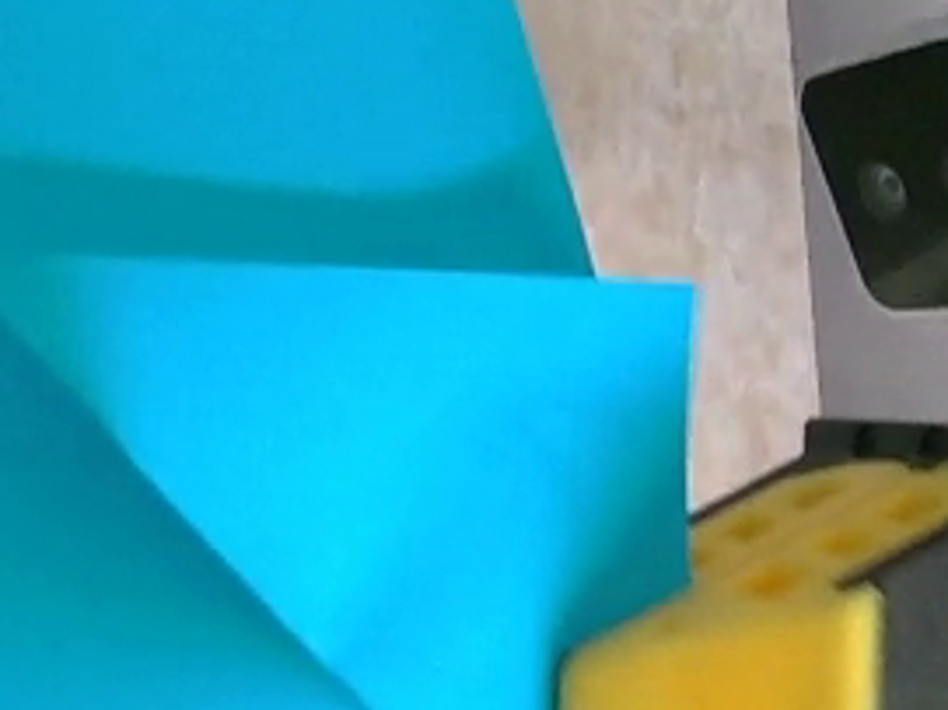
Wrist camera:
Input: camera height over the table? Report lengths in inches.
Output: 7.6
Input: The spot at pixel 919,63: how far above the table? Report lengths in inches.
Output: 5.5
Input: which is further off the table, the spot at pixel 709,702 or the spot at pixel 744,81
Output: spot at pixel 709,702
